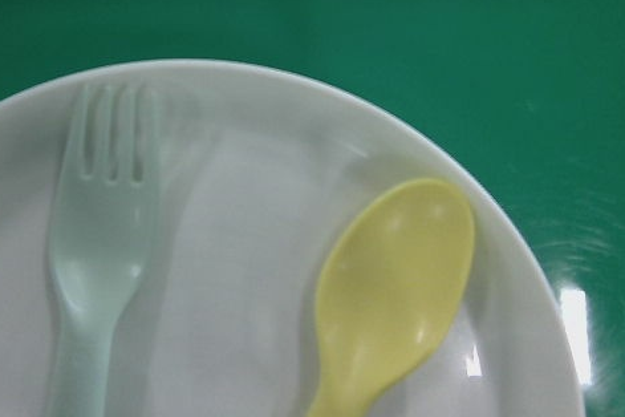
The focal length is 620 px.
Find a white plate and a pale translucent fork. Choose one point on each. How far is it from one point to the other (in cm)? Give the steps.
White plate: pixel (276, 156), depth ≈ 15.5 cm
Pale translucent fork: pixel (102, 231), depth ≈ 15.3 cm
Difference across the image ≈ 4.7 cm
Depth difference = 15.5 - 15.3 = 0.2 cm
Total distance = sqrt(difference across the image^2 + depth difference^2) = sqrt(4.7^2 + 0.2^2) = 4.7 cm
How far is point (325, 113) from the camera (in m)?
0.15
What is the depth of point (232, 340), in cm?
15.8
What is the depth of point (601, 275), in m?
0.17
